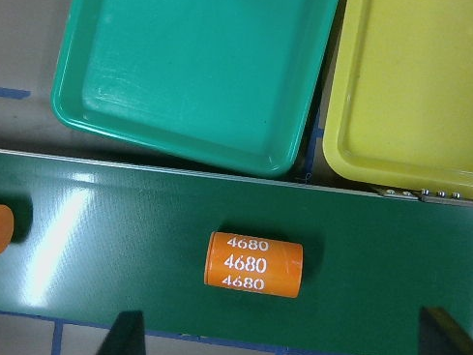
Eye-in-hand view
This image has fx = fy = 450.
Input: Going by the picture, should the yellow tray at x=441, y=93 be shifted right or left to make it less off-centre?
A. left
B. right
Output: A
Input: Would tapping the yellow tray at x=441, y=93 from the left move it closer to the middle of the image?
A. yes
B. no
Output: B
